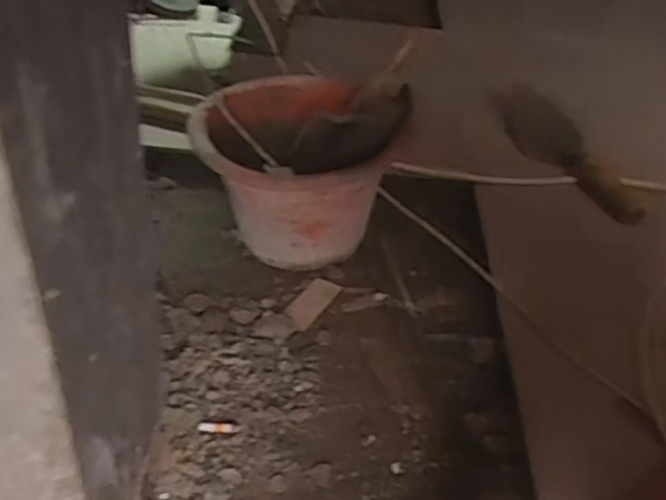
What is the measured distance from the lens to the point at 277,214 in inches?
29.80

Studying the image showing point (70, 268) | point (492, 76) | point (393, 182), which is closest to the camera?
point (70, 268)

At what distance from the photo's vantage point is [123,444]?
0.377m

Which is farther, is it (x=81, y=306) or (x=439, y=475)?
(x=439, y=475)

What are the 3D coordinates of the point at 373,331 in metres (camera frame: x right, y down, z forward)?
(0.045, 0.089, 0.757)

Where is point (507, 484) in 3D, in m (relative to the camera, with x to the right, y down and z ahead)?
(0.154, 0.206, 0.612)

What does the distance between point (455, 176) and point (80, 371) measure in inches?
28.25

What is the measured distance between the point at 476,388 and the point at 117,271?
0.462m

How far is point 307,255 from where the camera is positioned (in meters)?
0.812

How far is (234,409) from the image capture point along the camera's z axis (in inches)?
25.66

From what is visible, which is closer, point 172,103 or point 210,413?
point 210,413

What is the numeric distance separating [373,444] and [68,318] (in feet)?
1.350

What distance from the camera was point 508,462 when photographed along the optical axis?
24.89 inches

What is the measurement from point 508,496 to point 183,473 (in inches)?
11.04

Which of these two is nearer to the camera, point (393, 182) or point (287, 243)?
point (287, 243)

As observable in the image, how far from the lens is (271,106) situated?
861 mm

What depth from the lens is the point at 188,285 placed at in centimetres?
79.5

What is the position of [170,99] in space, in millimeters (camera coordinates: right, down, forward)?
(-237, -220, 1013)

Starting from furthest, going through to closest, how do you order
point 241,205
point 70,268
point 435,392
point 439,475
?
point 241,205
point 435,392
point 439,475
point 70,268

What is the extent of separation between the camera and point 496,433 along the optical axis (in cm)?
65.8

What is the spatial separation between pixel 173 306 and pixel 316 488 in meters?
0.270

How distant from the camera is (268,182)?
713 mm

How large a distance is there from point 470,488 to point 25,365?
17.58 inches
